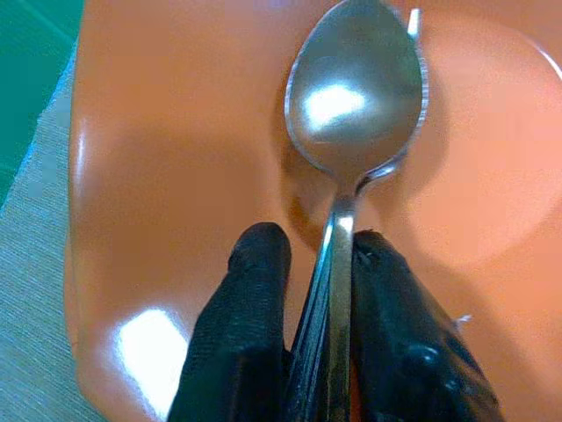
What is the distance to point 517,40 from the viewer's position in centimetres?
12.5

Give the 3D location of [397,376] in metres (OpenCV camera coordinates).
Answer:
(0.019, 0.028, 0.060)

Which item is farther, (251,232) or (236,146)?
(236,146)

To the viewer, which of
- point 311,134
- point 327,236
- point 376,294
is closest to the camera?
point 376,294

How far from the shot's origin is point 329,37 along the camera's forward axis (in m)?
0.113

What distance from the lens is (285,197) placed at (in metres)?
0.132

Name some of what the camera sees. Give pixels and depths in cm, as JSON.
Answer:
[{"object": "spoon", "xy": [356, 105], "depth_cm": 11.0}]

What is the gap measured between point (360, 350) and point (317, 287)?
0.018 meters

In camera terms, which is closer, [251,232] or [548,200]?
[251,232]

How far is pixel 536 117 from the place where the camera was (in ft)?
0.404

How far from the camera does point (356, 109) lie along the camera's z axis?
0.360 feet

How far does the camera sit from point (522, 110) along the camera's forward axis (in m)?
0.125

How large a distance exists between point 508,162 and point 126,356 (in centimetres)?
14.2

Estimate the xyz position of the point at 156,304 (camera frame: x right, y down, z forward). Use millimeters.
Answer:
(-40, 29, 114)

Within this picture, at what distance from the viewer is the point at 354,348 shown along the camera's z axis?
0.236 feet

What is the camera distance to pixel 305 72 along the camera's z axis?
115mm

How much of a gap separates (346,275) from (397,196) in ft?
0.201

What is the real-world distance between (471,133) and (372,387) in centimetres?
10.2
